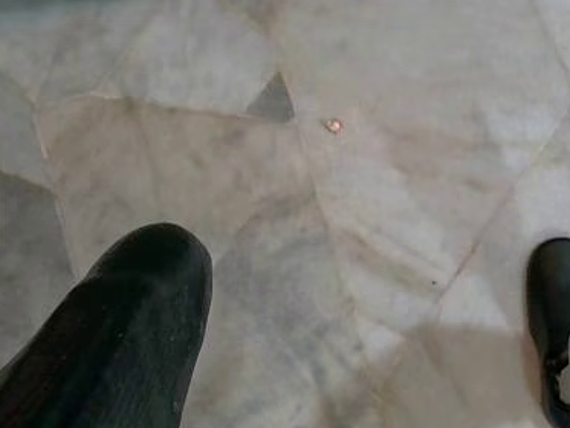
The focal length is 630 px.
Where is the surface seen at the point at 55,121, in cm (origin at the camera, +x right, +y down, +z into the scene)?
(-27.6, -11.2, 79.2)

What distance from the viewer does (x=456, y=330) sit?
634 mm

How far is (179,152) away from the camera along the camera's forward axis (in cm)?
73.6

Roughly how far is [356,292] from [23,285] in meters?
0.43

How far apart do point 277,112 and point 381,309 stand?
0.24 meters

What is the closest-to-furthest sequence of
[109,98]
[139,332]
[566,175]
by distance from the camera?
[139,332] < [566,175] < [109,98]

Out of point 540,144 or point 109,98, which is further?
point 109,98

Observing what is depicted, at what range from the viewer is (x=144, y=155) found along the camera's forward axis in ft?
2.46

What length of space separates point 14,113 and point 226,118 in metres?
0.28

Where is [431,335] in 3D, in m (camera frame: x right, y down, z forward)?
(0.155, 0.129, 0.643)

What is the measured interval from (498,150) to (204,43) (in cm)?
35.2

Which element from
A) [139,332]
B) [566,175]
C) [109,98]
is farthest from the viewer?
[109,98]

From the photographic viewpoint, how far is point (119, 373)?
71 millimetres

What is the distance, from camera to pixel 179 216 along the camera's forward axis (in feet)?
2.42

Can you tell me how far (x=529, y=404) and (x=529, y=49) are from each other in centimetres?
36.5

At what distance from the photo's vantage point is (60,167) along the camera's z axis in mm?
791

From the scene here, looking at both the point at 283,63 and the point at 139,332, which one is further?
the point at 283,63

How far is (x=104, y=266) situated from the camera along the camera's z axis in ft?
0.29

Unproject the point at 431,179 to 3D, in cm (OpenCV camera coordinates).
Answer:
(15.4, -3.6, 64.0)

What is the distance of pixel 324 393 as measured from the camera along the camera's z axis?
2.242 feet

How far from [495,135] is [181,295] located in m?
0.58

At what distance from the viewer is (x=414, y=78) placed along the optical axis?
644 millimetres

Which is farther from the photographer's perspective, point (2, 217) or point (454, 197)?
point (2, 217)
